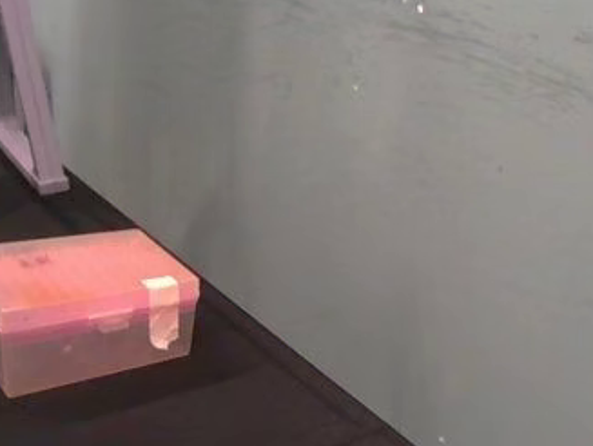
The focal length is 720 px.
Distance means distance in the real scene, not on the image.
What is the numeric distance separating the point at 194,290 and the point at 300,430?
0.11m

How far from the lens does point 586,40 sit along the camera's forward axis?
2.165 feet

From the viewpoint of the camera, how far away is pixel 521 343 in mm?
753

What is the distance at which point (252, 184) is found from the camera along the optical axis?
42.97 inches

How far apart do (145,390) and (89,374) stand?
0.110 ft

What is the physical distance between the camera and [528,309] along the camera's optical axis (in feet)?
2.43

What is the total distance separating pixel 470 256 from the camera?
0.79 metres

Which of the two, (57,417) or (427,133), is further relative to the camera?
(427,133)

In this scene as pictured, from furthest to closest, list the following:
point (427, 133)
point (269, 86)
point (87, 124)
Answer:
1. point (87, 124)
2. point (269, 86)
3. point (427, 133)

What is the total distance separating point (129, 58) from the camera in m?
1.33

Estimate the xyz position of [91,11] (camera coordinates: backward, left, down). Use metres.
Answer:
(-1.412, 0.372, -0.383)

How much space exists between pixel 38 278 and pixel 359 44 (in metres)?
0.57

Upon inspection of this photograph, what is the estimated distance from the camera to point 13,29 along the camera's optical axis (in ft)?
2.08

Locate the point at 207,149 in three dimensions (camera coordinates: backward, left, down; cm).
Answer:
(-117.6, 13.8, -11.3)

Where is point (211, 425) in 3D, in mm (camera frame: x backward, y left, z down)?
(-401, 48, 115)

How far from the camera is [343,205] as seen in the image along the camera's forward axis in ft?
3.10

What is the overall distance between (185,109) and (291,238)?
1.022 feet

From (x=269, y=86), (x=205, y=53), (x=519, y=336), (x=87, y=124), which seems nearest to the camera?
(x=519, y=336)

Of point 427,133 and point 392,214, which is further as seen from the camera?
point 392,214

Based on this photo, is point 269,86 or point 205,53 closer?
point 269,86

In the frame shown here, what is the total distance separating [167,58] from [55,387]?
89.0 centimetres

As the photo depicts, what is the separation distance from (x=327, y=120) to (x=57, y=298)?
0.60 metres

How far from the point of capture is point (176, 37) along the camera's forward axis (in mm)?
1195
